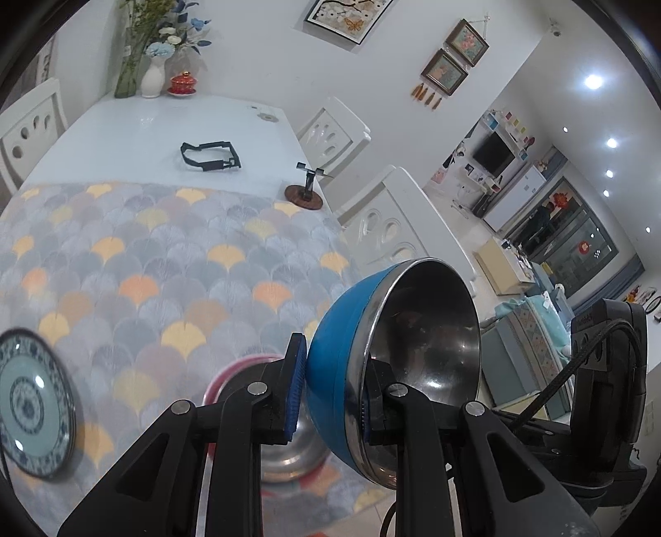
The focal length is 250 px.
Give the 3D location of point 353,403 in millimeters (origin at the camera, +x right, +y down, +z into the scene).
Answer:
(9, 42, 75)

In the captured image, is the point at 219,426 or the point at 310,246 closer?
the point at 219,426

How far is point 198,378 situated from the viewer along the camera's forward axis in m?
0.245

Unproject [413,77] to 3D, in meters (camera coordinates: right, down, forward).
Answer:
(0.418, -0.962, 0.904)

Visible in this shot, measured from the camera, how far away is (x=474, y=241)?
3458 millimetres

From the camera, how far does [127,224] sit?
300 mm

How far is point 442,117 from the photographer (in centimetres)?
113.4

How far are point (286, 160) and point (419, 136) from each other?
991 mm

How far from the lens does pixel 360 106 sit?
1009 millimetres

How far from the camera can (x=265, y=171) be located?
568 millimetres

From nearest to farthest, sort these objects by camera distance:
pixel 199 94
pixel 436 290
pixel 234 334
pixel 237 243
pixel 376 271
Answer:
pixel 436 290 → pixel 234 334 → pixel 237 243 → pixel 376 271 → pixel 199 94

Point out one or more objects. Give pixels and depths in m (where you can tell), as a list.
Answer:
- black strap [211,155]: 0.512 m
- patterned cloth [145,264]: 0.286 m
- pink-rimmed steel bowl [285,450]: 0.191 m
- wooden disc [304,194]: 0.531 m
- white table [157,128]: 0.485 m
- blue-and-white plate [29,401]

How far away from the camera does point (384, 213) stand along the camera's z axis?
1.834 ft

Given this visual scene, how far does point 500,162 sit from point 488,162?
0.321 meters

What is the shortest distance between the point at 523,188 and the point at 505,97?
2127 mm

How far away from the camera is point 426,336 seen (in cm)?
15.2

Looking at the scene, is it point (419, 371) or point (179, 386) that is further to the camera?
point (179, 386)

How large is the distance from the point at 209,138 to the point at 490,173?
4.697 metres
